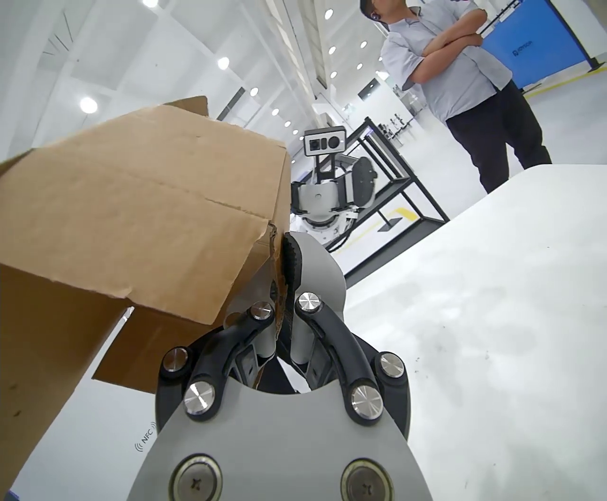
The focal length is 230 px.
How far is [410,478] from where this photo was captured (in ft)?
0.15

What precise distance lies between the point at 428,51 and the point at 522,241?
1081 mm

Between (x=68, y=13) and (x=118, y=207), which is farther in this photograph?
(x=68, y=13)

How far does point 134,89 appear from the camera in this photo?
2669 millimetres

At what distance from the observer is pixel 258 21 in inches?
120.41

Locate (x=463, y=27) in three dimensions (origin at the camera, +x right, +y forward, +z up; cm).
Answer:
(71.9, 86.0, 91.7)

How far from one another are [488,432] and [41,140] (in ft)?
12.49

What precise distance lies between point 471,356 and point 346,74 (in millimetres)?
6504

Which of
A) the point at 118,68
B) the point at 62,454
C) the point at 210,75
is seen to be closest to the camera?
the point at 62,454

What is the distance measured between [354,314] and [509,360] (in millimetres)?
366

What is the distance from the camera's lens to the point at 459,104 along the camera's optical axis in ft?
3.26

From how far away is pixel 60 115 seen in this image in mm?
2279

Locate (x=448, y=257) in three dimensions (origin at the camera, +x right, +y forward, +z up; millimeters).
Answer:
(329, 474, -27)

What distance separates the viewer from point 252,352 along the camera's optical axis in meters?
0.08

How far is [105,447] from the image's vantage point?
0.824ft

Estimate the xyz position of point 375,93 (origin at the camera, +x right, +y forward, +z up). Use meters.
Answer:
(1.858, 5.012, 3.413)

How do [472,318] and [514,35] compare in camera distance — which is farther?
[514,35]

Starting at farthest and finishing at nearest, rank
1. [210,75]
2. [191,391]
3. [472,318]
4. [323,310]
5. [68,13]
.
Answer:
1. [210,75]
2. [68,13]
3. [472,318]
4. [323,310]
5. [191,391]

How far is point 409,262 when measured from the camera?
59.1 centimetres

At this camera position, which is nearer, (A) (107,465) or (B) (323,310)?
(B) (323,310)

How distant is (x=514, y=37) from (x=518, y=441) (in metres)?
4.31

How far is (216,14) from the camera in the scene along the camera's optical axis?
2.65m

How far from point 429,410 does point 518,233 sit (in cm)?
33.2
